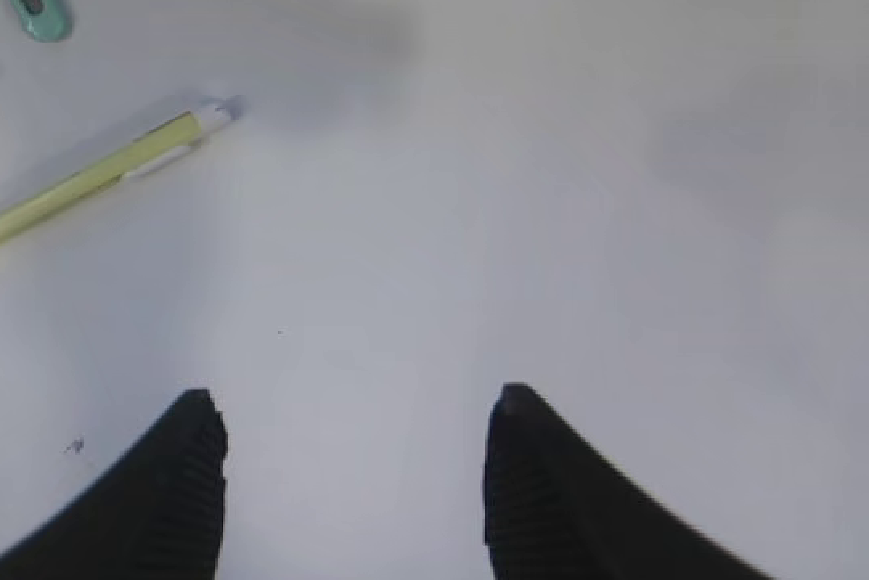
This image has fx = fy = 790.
**Question:** Is the yellow-green pen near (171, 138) less than 26 centimeters away from the gripper tips or not?
**Answer:** yes

